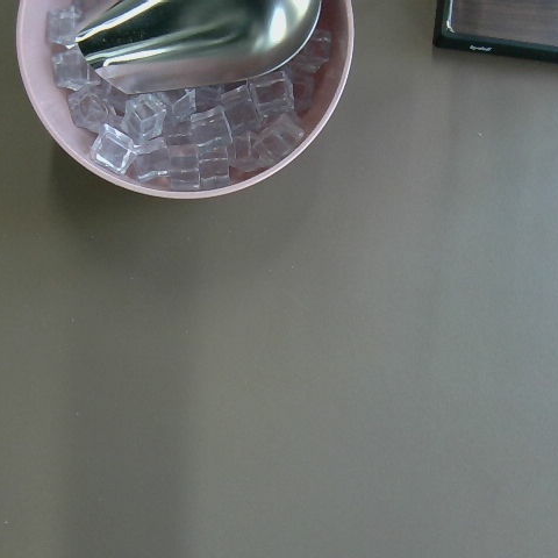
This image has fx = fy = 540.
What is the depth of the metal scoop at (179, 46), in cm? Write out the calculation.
Physical span ~ 13.3 cm
Opposite edges: (79, 46), (301, 46)
Span in the image = 301 - 79 = 222 px
Distance = focal length * physical span / span in the image = 540 * 13.3 / 222 = 32.4 cm
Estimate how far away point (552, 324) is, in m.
0.396
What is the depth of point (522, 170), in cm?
40.3
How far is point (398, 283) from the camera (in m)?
0.399
